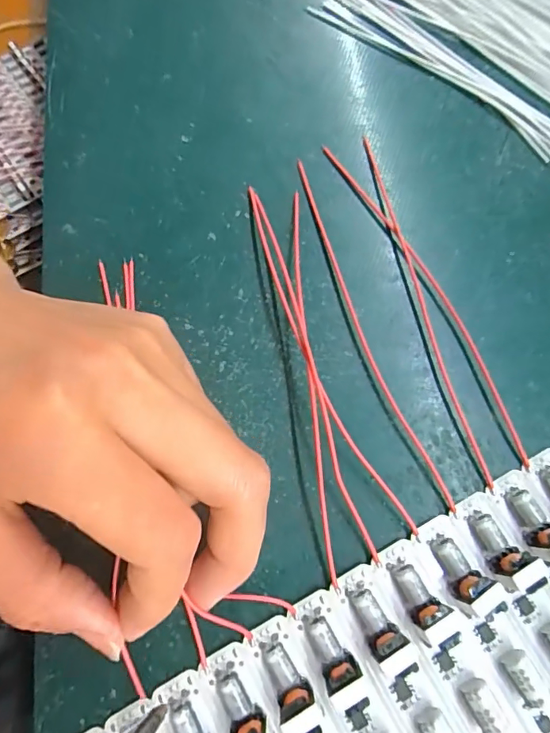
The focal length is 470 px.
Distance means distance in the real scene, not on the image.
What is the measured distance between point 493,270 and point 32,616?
18.3 cm

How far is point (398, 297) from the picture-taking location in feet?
0.572

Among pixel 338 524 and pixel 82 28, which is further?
pixel 82 28

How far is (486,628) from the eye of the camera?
0.469 ft

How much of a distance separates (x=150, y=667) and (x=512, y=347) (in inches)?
6.25

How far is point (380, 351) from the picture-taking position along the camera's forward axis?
0.173 meters

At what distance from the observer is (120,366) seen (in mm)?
113

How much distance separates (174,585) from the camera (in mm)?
116

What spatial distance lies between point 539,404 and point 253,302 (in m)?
0.107

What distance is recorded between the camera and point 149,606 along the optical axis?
12.0 centimetres

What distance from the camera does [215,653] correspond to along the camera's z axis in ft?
0.466

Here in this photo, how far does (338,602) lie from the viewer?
14.5cm

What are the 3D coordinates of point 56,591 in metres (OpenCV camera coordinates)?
(-0.054, 0.056, 0.118)

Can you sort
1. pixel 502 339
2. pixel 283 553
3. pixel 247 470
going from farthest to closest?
1. pixel 502 339
2. pixel 283 553
3. pixel 247 470

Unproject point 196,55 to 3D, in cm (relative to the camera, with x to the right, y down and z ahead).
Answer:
(-3.4, -13.6, 20.7)

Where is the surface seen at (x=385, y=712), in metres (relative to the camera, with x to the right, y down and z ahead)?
(0.032, 0.100, 0.137)

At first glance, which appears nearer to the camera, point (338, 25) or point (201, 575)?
point (201, 575)

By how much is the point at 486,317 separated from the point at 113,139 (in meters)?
0.164

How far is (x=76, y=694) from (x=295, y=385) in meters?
0.115

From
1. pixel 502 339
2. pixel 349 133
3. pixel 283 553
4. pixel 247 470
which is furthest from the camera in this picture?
pixel 349 133

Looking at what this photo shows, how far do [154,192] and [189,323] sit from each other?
0.057m

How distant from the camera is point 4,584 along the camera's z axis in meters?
0.114

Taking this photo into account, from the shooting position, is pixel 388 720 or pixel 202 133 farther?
pixel 202 133
